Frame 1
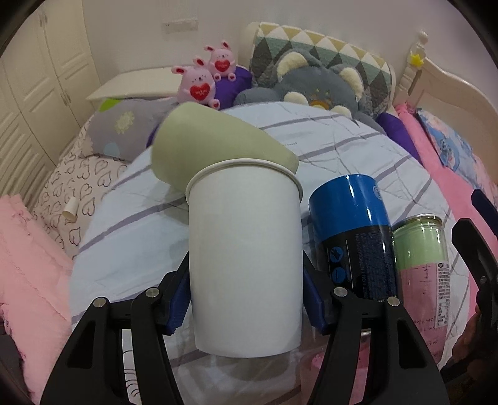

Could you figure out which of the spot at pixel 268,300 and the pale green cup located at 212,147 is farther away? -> the pale green cup located at 212,147
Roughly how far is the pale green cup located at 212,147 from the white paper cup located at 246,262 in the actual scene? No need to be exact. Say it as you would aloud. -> eight centimetres
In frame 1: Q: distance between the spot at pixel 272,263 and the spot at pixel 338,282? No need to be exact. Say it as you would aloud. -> six centimetres
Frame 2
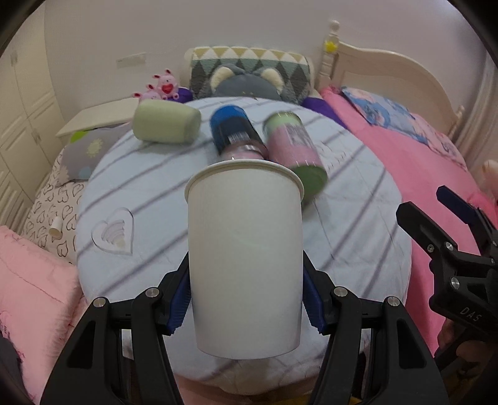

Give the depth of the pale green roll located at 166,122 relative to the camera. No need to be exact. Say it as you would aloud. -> twenty-six centimetres
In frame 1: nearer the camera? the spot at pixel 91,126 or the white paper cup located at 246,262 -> the white paper cup located at 246,262
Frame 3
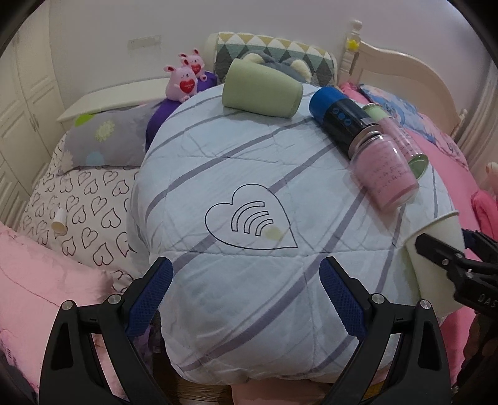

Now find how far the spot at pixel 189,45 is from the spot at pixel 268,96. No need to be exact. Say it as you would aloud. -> one hundred eight centimetres
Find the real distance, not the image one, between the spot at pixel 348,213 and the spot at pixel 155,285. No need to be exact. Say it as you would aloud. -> seventeen centimetres
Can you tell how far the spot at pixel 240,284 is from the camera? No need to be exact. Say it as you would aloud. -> twelve centimetres
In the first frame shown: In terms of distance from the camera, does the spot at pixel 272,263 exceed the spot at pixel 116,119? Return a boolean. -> false
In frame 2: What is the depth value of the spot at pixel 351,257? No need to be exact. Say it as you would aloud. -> nineteen centimetres
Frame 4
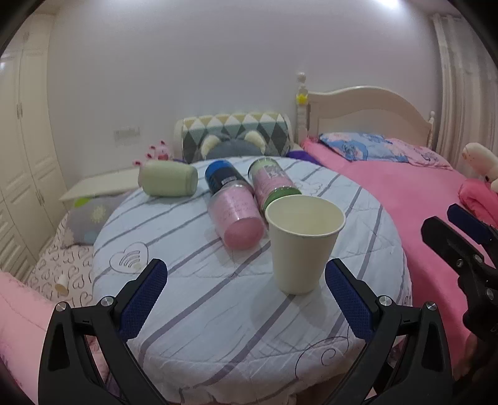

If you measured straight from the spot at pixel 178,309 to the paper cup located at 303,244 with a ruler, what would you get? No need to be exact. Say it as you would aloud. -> fourteen centimetres
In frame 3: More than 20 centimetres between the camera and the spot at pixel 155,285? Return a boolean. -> false
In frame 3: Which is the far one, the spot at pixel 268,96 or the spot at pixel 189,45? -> the spot at pixel 189,45
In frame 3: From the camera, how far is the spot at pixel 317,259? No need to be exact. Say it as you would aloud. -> thirteen centimetres
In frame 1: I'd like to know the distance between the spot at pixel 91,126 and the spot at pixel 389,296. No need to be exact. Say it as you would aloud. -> one hundred twenty-two centimetres
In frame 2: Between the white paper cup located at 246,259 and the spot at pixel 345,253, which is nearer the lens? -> the white paper cup located at 246,259
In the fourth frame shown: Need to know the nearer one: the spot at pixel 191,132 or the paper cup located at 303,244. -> the paper cup located at 303,244
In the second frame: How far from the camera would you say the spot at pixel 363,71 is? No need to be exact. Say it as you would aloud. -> eighty-six centimetres
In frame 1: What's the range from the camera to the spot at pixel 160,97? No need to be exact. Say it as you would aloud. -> seventy-seven centimetres
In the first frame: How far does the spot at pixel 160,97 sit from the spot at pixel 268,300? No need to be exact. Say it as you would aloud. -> ninety-nine centimetres
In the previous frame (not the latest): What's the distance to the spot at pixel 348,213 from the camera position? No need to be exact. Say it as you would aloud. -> sixteen centimetres
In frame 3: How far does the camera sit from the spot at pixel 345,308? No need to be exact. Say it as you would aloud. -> eight centimetres
